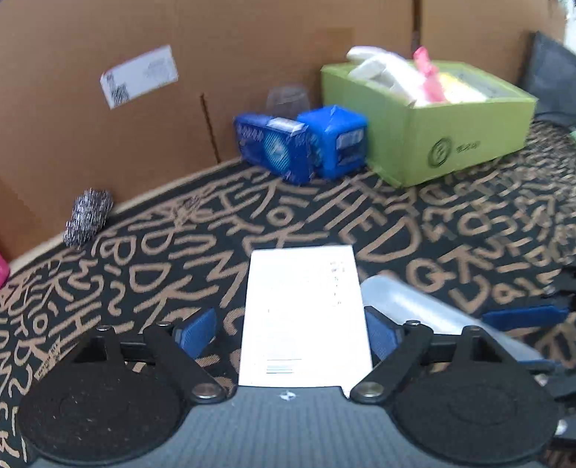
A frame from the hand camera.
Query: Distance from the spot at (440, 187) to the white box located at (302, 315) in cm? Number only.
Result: 19.8
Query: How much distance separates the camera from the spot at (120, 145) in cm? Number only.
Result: 25.0
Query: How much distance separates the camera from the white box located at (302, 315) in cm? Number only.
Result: 13.6
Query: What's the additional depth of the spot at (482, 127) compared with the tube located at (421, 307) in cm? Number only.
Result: 7.6
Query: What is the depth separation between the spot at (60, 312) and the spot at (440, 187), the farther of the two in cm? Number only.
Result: 6.9
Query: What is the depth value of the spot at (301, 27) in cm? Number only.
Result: 25.3
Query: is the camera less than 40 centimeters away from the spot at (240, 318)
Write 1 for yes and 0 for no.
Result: 1
